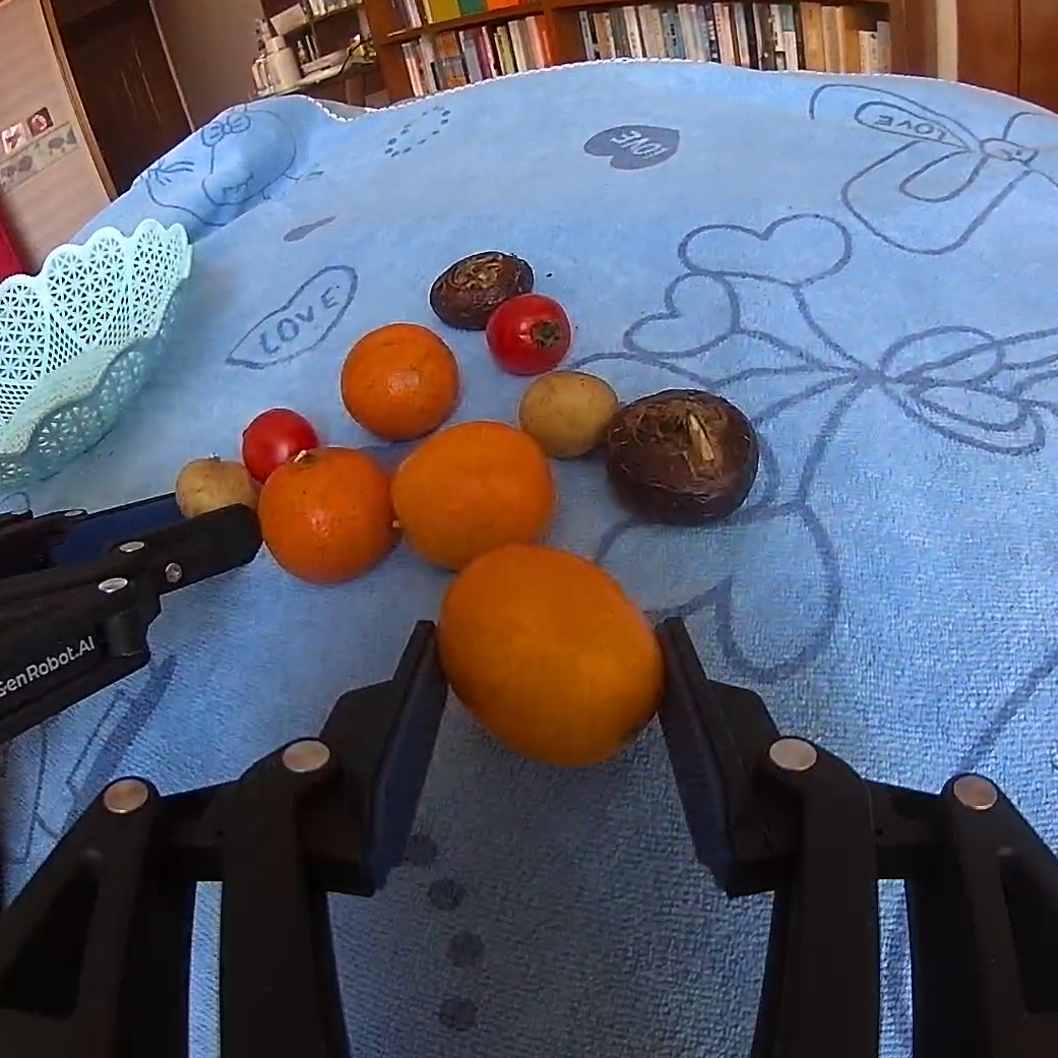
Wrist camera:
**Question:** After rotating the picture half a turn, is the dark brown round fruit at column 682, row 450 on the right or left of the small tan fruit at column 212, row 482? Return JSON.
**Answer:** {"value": "left"}

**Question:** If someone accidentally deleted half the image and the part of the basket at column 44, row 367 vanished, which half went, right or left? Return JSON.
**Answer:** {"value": "left"}

